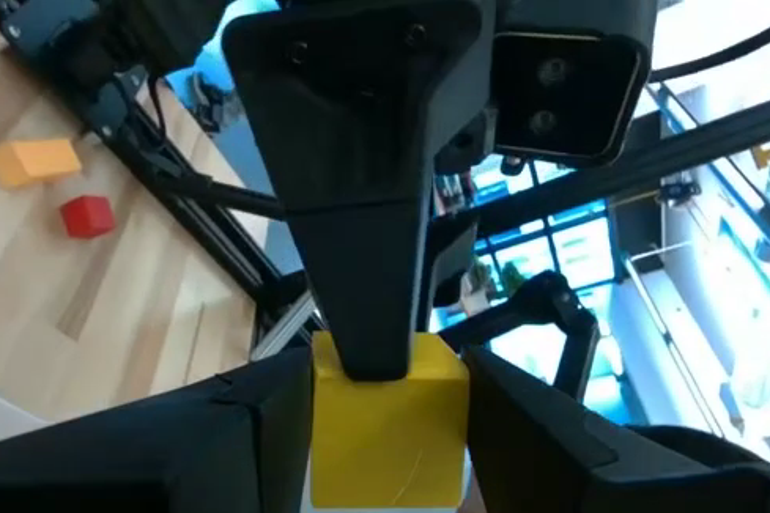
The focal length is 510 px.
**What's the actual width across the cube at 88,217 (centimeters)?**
4.0cm

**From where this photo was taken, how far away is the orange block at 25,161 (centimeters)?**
39.9cm

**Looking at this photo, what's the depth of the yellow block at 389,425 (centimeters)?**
10.0cm

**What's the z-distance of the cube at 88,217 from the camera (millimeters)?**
444mm

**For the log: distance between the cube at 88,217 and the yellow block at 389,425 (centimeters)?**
42.1cm

